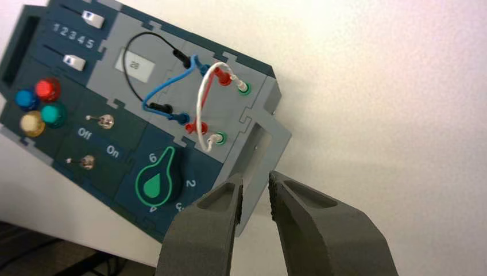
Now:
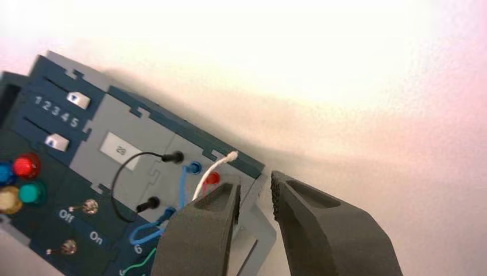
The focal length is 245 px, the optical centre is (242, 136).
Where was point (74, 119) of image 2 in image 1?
[90, 41]
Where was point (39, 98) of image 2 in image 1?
[57, 25]
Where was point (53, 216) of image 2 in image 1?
[73, 135]
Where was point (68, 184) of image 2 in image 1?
[85, 103]
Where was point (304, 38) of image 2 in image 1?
out of view
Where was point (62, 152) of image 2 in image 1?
[79, 72]
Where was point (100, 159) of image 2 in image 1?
[115, 76]
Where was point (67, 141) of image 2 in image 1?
[84, 60]
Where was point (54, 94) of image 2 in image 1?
[71, 20]
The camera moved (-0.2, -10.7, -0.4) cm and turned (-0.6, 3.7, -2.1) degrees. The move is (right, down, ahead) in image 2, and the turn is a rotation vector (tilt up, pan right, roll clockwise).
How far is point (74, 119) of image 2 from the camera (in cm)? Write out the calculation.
Same point in image 1: (90, 41)
Lens distortion: small
Corrected for the turn = (90, 41) rotated by (0.6, -3.7, 2.1) degrees = (70, 28)
Disparity in y = 28 - 119 = -91 px
Pixels from centre = 28 - 136 = -108 px
Depth = (focal length * move down - pixels from centre * move ahead) / disparity = (245 * (-10.7) - (-108) * (-0.4)) / (-91) = (-2621.5 - 43.2) / (-91) = -2664.7 / (-91) = 29.3 cm
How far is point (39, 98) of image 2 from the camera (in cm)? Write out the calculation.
Same point in image 1: (57, 25)
Lens distortion: small
Corrected for the turn = (57, 25) rotated by (0.6, -3.7, 2.1) degrees = (34, 8)
Disparity in y = 8 - 98 = -90 px
Pixels from centre = 8 - 136 = -128 px
Depth = (focal length * move down - pixels from centre * move ahead) / disparity = (245 * (-10.7) - (-128) * (-0.4)) / (-90) = (-2621.5 - 51.2) / (-90) = -2672.7 / (-90) = 29.7 cm
